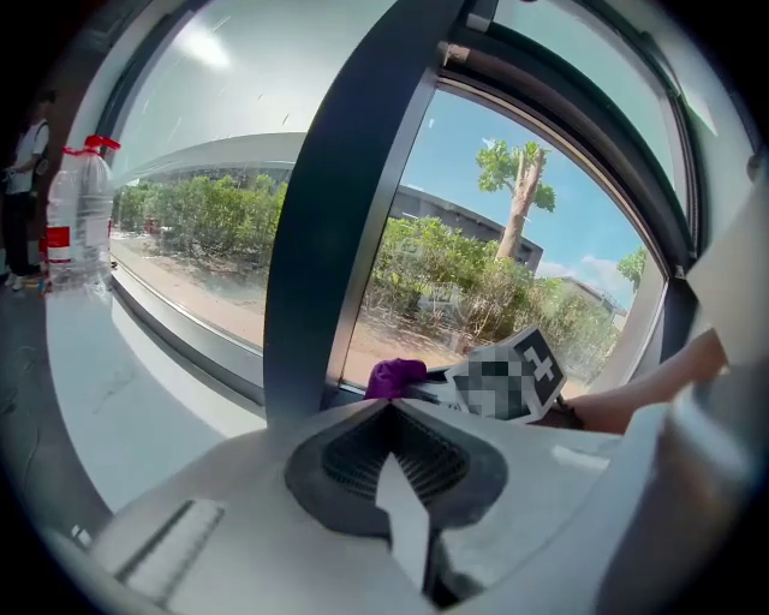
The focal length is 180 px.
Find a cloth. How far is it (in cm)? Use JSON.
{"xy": [394, 376], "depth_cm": 24.2}
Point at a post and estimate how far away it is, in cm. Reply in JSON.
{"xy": [347, 204], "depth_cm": 12.1}
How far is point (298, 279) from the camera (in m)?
0.139
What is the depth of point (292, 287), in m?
0.142
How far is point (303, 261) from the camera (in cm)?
13.5
